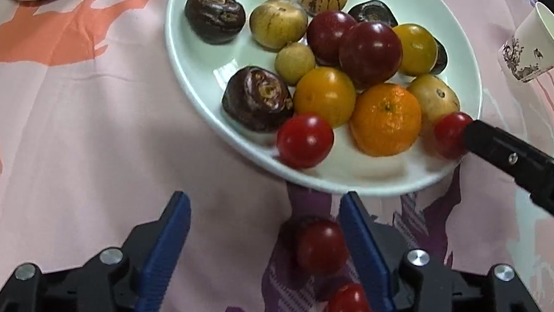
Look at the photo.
### If the paper cup were slid straight toward the red tomato at x=304, y=141, would it move right or left across the image?
A. right
B. left
B

### If the box drawn around the paper cup is expanded until it covers the red tomato at x=304, y=141 too, which vertical edge of the box stays where it was, the right or left one?
A. left
B. right
B

### If they were matching objects, which would take up more pixels in this wrist-camera shot, the red tomato at x=304, y=141 or the paper cup?
A. the paper cup
B. the red tomato
B

